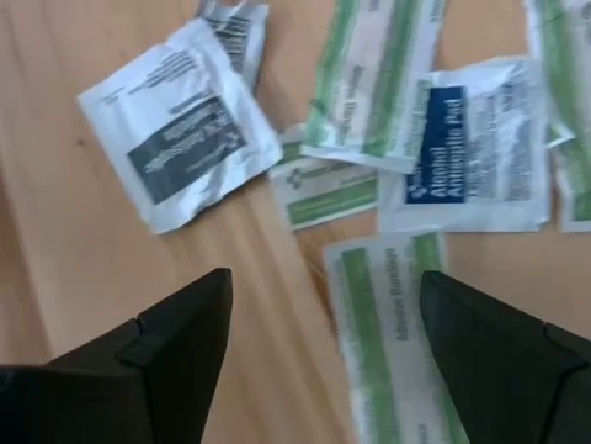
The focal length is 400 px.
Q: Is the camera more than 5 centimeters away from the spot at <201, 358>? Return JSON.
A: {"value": true}
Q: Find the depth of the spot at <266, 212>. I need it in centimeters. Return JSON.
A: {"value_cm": 12.9}
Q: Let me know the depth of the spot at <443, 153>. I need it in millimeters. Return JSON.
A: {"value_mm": 123}
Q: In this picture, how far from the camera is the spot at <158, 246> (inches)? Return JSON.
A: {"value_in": 5.2}
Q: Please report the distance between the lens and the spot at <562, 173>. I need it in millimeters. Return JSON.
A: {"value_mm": 120}
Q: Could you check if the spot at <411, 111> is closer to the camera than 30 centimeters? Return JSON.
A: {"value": true}
